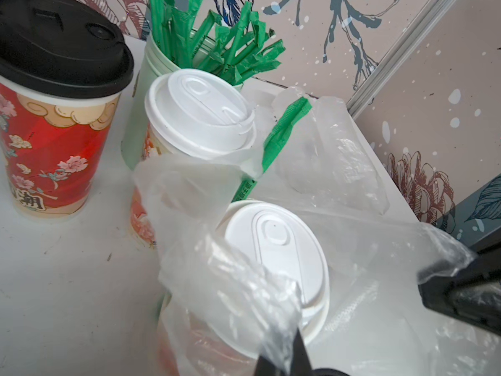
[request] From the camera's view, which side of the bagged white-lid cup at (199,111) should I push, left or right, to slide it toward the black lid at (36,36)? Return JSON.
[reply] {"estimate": "right"}
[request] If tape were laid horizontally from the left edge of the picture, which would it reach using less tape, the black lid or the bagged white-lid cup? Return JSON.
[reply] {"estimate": "the black lid"}
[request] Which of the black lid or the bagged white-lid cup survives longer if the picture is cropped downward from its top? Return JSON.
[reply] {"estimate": "the bagged white-lid cup"}
